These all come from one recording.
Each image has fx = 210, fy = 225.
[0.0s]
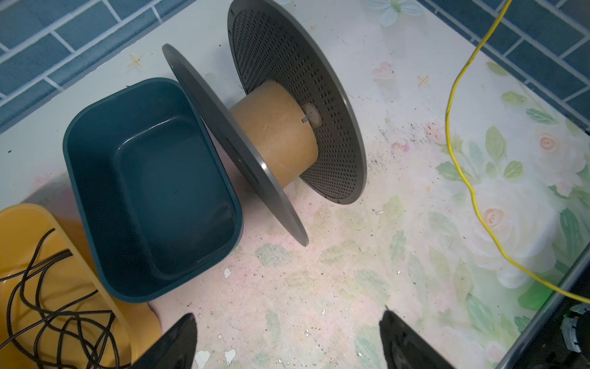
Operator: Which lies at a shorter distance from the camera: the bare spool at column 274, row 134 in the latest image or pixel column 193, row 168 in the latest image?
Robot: bare spool at column 274, row 134 in the latest image
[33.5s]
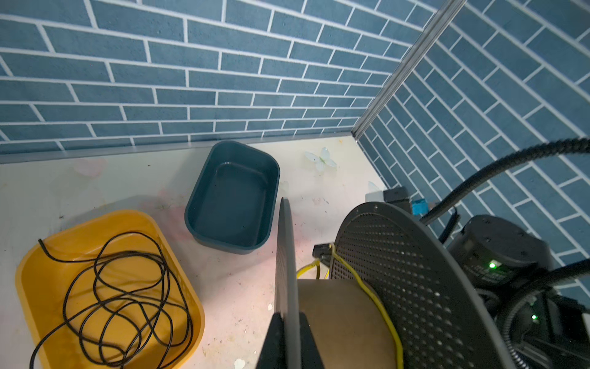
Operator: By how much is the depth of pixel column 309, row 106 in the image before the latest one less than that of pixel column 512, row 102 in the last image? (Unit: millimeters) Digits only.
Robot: 334
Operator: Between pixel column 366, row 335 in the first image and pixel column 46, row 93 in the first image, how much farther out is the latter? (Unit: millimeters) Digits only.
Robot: 104
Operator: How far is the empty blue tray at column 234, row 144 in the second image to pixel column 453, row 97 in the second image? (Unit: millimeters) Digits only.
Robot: 622
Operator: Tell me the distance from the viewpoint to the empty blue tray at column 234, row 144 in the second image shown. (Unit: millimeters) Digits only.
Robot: 501
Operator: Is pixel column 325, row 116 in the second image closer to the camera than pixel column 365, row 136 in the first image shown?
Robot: Nope.
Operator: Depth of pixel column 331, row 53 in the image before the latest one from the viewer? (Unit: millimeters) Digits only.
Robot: 360
